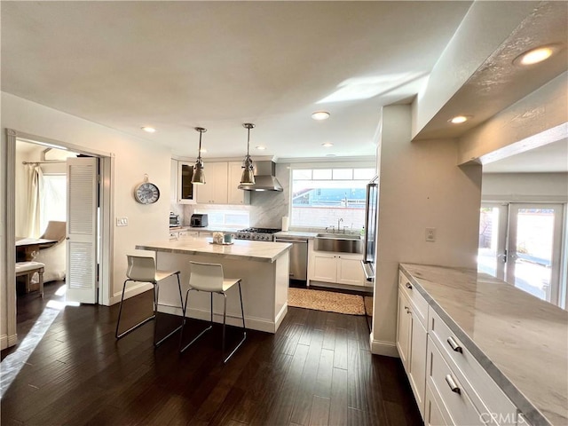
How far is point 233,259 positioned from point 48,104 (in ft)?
8.15

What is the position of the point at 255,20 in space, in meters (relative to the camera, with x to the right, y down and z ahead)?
(-0.15, -1.01, 1.24)

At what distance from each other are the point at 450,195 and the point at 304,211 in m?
3.05

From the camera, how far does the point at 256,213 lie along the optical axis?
5.18m

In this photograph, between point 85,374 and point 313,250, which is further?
point 313,250

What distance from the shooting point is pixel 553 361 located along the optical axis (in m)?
0.82

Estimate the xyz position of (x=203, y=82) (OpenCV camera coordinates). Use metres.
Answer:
(-0.64, -1.04, 1.88)

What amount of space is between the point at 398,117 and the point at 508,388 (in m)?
2.10

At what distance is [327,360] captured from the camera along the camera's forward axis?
2176 millimetres

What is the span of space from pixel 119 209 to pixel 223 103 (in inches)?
88.6

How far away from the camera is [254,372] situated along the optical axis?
2004 mm

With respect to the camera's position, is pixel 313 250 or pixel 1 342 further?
pixel 313 250

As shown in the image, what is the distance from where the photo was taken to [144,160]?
366cm

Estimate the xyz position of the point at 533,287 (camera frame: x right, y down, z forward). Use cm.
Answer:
(405, 120, 380)

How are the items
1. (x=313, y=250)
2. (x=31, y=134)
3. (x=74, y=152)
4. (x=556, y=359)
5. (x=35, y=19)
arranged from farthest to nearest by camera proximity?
1. (x=313, y=250)
2. (x=74, y=152)
3. (x=31, y=134)
4. (x=35, y=19)
5. (x=556, y=359)

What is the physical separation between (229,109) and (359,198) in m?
3.14

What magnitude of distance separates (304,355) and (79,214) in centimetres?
342

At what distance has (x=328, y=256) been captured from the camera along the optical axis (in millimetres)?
4148

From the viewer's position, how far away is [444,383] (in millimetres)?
1228

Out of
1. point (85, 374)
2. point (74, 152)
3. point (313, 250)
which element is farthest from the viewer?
point (313, 250)

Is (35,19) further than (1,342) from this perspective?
No

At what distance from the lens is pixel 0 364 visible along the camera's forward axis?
199 centimetres

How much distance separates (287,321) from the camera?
2895 millimetres
